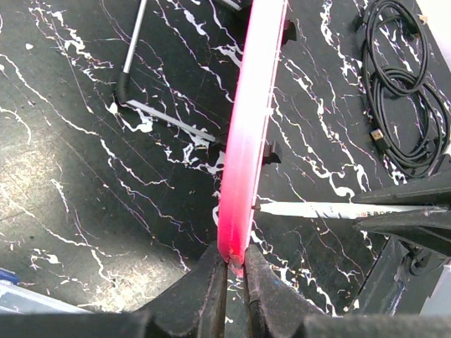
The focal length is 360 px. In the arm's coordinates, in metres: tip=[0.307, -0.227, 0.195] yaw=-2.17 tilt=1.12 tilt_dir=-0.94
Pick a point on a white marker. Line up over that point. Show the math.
White marker: at (307, 210)
Going straight down, the gripper lands at: (114, 250)
Error right in the picture: about 0.083 m
Error up in the picture: about 0.026 m
Picture right, in the arm's axes = (cos(yaw), sin(yaw)) = (cos(-2.17), sin(-2.17)) = (-0.564, -0.826)
Picture up, in the arm's axes = (-sin(yaw), cos(yaw)) = (0.826, -0.564)
Move = error right * picture right + error up * picture up = 0.083 * (-0.564, -0.826) + 0.026 * (0.826, -0.564) = (-0.025, -0.083) m
Target = tip + move = (0.307, -0.227) + (-0.025, -0.083) = (0.282, -0.310) m
Length of the move = sqrt((-0.025)^2 + (-0.083)^2) = 0.087 m
Lined up already (within 0.02 m)? 0.087 >= 0.02, so no
